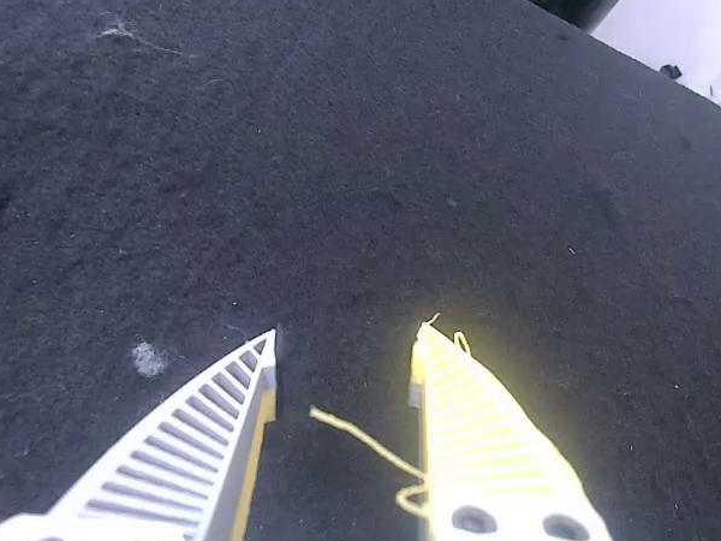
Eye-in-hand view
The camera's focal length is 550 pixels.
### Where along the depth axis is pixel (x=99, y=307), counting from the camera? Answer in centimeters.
17.6 centimeters.

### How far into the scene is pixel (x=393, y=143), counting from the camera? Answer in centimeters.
25.9 centimeters.

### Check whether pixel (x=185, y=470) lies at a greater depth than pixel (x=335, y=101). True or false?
False.

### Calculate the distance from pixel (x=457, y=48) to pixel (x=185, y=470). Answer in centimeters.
29.0 centimeters.

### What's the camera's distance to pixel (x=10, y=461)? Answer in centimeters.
14.8 centimeters.

